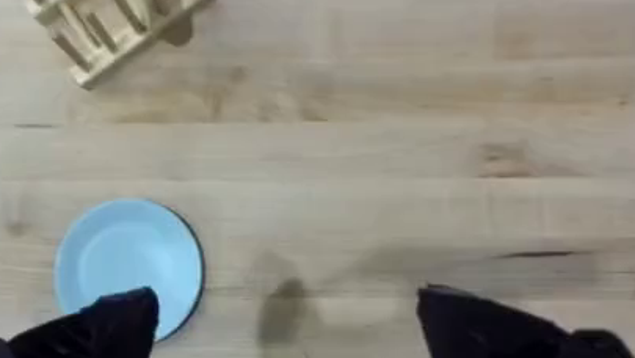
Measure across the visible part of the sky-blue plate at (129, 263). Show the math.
Actual size ≈ 11.6 cm
Edges: (62, 243), (203, 285)
Apparent size = √((203 - 62)² + (285 - 243)²) = 147 px
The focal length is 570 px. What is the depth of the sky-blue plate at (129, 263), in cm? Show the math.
Distance from the camera = focal length × actual size / apparent size = 570 × 11.6 / 147 = 45.0 cm
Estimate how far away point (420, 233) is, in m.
0.434
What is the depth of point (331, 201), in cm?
44.0
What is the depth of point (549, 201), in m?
0.429
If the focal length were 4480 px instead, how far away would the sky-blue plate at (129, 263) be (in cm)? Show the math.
Distance from the camera = focal length × actual size / apparent size = 4480 × 11.6 / 147 = 353.5 cm
